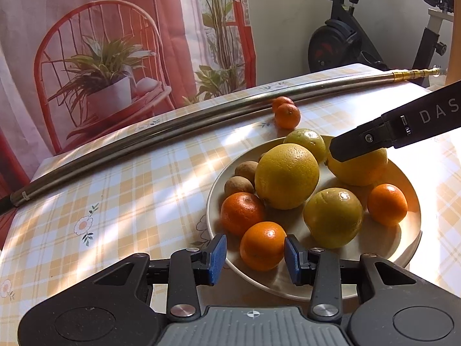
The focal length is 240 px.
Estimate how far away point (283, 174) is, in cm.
19.6
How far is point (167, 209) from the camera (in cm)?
25.3
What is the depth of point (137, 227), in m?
0.237
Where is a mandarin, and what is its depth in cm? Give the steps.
Pixel: (263, 245)
Edge pixels: (258, 271), (265, 221)
Apparent span = √((265 - 258)² + (271 - 221)²) = 50 px
Real span ≈ 3.3 cm
Distance from the camera = focal length · real span / apparent span = 240 · 3.3 / 50 = 15.8 cm
